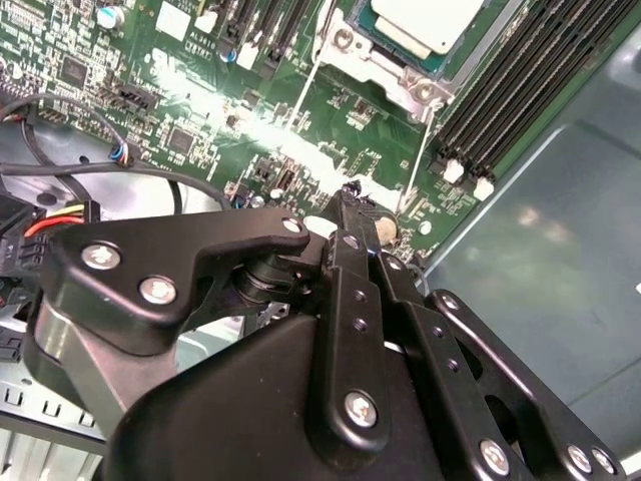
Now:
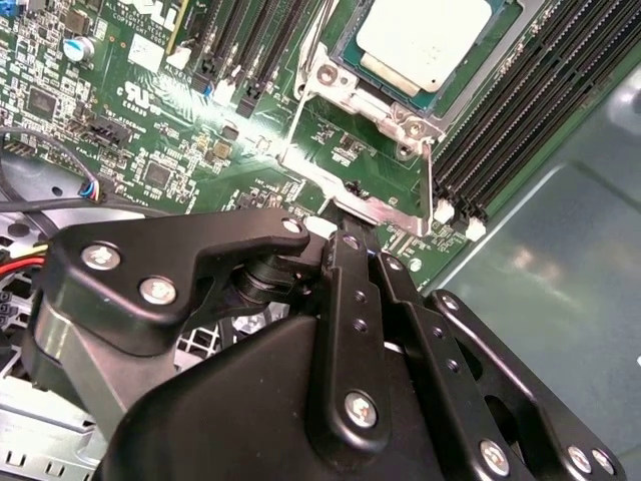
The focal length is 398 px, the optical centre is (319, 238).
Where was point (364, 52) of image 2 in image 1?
[378, 16]
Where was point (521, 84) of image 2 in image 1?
[526, 47]
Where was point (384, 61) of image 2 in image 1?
[397, 24]
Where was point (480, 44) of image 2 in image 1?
[487, 8]
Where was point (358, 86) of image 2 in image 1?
[372, 50]
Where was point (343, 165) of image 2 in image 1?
[357, 129]
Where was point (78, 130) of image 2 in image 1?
[108, 97]
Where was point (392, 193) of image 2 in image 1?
[403, 157]
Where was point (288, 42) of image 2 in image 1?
[307, 9]
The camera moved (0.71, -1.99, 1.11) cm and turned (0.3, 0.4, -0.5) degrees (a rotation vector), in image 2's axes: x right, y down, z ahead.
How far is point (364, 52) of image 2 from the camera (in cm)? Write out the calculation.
Same point in image 1: (378, 16)
Lens distortion: small
With the camera's turn undone = (378, 16) rotated by (-0.3, -0.4, 0.5) degrees = (377, 19)
Disparity in y = 19 - 52 = -33 px
Pixels from centre = 19 - 238 = -219 px
Depth = (focal length * move down - pixels from centre * move ahead) / disparity = (398 * (-1.99) - (-219) * 1.11) / (-33) = (-792.02 - (-243.09)) / (-33) = -548.93 / (-33) = 16.6 cm
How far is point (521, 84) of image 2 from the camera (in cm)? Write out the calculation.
Same point in image 1: (526, 47)
Lens distortion: small
With the camera's turn undone = (526, 47) rotated by (-0.3, -0.4, 0.5) degrees = (524, 52)
Disparity in y = 52 - 84 = -32 px
Pixels from centre = 52 - 238 = -186 px
Depth = (focal length * move down - pixels from centre * move ahead) / disparity = (398 * (-1.99) - (-186) * 1.11) / (-32) = (-792.02 - (-206.46)) / (-32) = -585.56 / (-32) = 18.3 cm
